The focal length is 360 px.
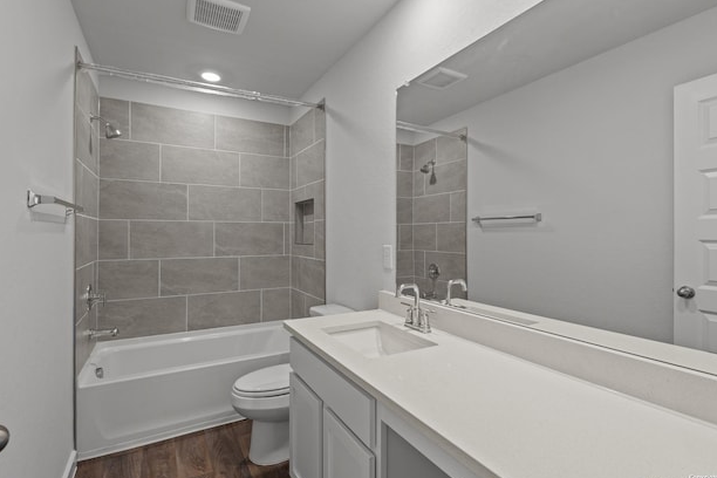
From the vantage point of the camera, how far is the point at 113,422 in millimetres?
2168

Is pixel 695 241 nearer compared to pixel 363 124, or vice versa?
pixel 695 241

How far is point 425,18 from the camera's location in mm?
1717

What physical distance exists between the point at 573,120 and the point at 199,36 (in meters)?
2.19

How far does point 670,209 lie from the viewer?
0.88 m

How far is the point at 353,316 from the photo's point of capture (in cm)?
185

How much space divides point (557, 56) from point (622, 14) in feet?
0.63

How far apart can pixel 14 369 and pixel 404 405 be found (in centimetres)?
128

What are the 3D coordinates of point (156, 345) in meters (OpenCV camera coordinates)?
(-1.56, 0.82, 2.82)

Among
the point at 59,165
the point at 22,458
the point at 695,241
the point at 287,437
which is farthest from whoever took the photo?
the point at 287,437

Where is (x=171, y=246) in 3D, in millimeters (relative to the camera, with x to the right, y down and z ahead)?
(-1535, 62, 2996)

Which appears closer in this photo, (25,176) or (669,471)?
(669,471)

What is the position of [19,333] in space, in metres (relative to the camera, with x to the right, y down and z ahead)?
(-1.16, 0.32, 1.25)

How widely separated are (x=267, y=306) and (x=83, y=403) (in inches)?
59.5

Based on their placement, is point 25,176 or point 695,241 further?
point 25,176

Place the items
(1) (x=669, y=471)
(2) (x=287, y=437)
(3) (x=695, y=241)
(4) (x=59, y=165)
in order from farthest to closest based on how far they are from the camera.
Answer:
(2) (x=287, y=437), (4) (x=59, y=165), (3) (x=695, y=241), (1) (x=669, y=471)

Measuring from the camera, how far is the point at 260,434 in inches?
81.2

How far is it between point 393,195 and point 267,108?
6.52 feet

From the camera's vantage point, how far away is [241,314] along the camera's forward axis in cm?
327

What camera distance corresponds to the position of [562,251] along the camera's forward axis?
3.72 ft

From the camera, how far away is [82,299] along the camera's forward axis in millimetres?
2248

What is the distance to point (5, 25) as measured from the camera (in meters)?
1.13

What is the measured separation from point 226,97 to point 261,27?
1165mm
